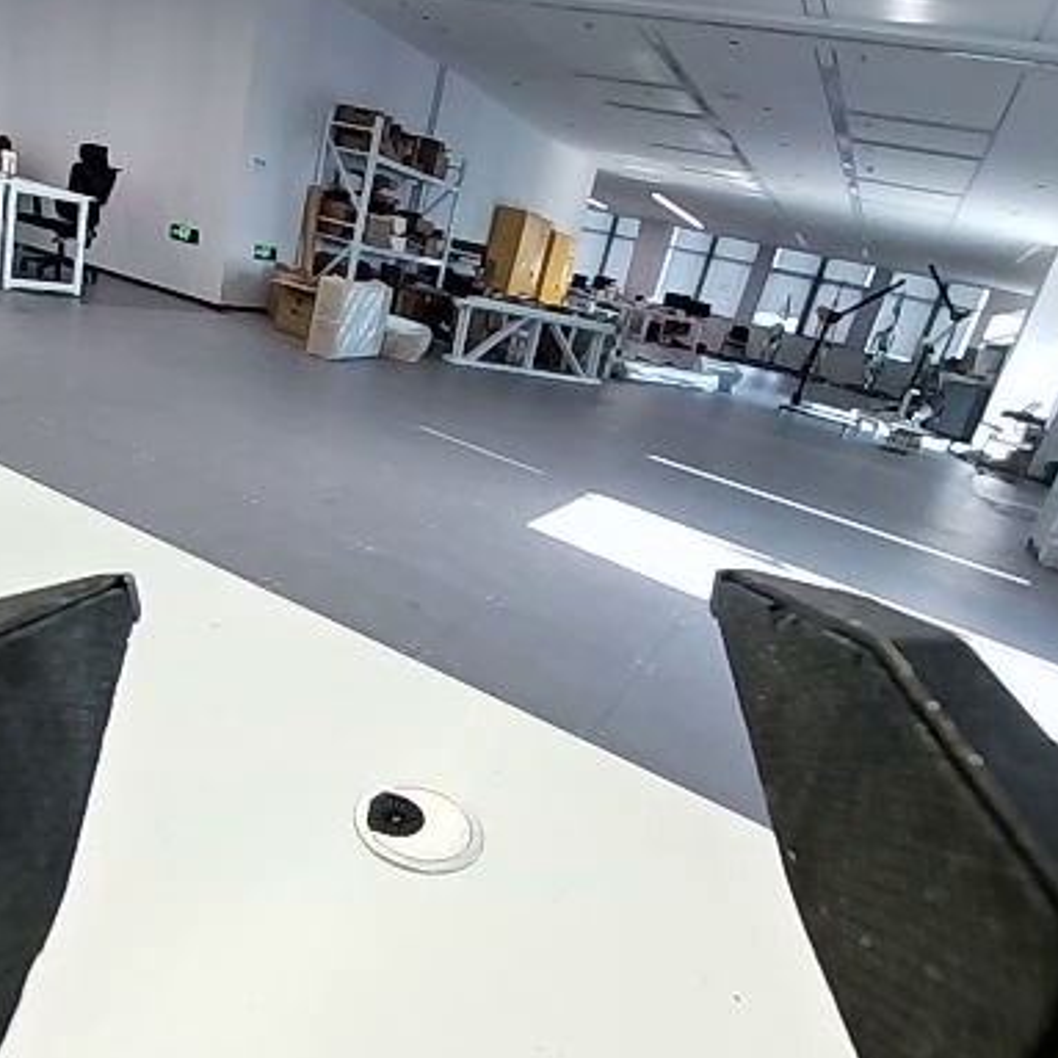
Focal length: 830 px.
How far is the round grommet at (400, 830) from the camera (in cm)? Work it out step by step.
Actual size ≈ 5.5 cm
Endpoints: (357, 830), (479, 830)
Apparent size = 479 - 357 = 122 px
Distance = focal length * actual size / apparent size = 830 * 5.5 / 122 = 37.4 cm
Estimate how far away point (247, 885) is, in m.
0.319
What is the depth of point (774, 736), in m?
0.086
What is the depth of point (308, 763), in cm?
39.3
